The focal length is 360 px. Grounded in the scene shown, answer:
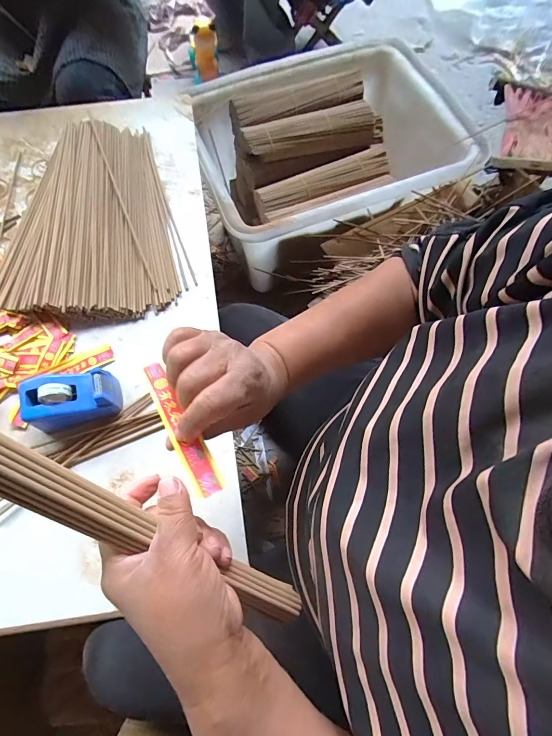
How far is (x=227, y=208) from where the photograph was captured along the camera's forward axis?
72.4 centimetres

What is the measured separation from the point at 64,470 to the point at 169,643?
106 millimetres

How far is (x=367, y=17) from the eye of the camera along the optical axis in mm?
1362

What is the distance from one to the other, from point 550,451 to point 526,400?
1.09 inches

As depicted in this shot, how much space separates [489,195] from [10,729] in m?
1.415

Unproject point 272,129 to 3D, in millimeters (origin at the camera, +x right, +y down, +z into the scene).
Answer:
(-15, -516, 828)

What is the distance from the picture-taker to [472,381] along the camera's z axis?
205 mm

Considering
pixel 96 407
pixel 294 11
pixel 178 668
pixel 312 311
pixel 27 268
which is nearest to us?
pixel 178 668

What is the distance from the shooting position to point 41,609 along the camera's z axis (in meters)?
0.339

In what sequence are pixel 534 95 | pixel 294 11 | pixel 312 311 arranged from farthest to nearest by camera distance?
1. pixel 294 11
2. pixel 534 95
3. pixel 312 311

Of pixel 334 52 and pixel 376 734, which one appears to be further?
pixel 334 52

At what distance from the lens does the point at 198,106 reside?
845mm

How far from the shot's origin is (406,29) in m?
1.417

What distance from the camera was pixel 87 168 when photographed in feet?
1.722

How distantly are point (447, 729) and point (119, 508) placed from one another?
0.615ft

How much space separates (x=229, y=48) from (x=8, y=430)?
1.698 m

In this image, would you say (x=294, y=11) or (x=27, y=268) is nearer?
(x=27, y=268)

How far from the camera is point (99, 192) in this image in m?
0.516

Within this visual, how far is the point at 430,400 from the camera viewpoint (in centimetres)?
21.7

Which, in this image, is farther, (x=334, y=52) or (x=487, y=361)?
(x=334, y=52)

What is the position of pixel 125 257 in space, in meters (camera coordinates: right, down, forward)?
(-0.211, -0.150, 0.494)

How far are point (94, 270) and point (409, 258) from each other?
0.392m

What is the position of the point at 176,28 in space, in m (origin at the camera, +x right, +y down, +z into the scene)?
(-0.378, -1.239, 1.388)
